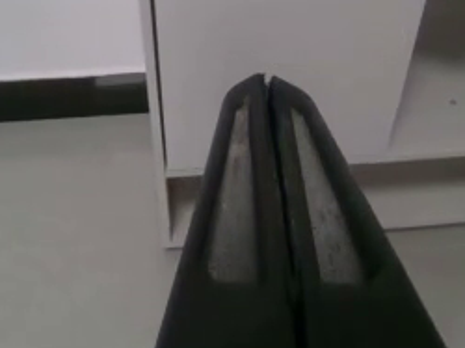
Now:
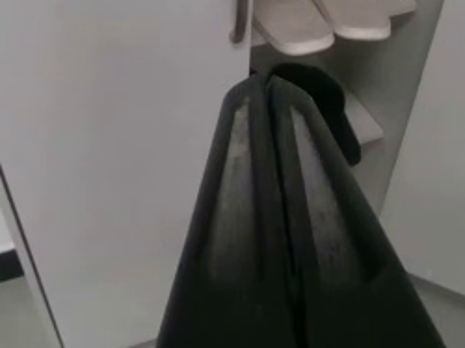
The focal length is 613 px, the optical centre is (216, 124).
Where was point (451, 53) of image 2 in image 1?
out of view
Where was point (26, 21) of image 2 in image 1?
out of view
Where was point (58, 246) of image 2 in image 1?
out of view
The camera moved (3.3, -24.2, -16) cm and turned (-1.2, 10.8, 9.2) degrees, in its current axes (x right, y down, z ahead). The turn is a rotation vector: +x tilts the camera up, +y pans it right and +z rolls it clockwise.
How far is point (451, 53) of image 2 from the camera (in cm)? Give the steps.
Match in image 1: out of view, so can't triangulate
Estimated depth ~ 59.4 cm
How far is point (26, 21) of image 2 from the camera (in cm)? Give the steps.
Match in image 1: out of view, so can't triangulate
Estimated depth ~ 40.9 cm
